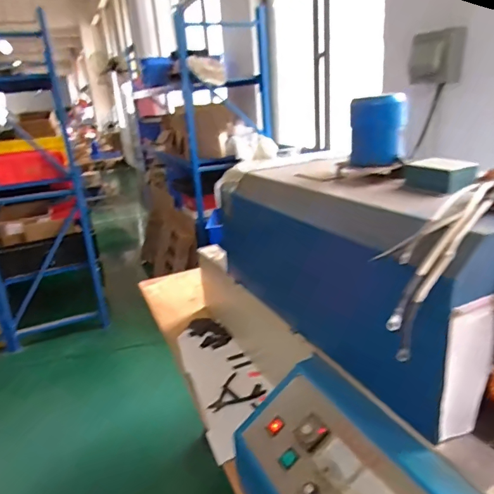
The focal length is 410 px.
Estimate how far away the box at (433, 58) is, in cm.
150.6
